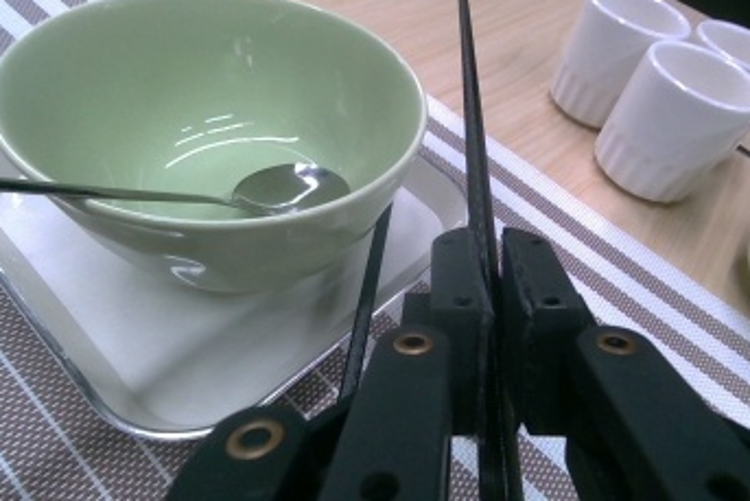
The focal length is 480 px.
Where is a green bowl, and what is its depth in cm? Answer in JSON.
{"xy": [173, 90], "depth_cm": 18.3}
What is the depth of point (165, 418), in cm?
14.4
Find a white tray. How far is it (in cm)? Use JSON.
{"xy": [176, 353], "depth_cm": 15.7}
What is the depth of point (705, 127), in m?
0.227
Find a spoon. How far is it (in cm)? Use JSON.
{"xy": [283, 189], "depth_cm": 18.5}
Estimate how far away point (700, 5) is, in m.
0.581
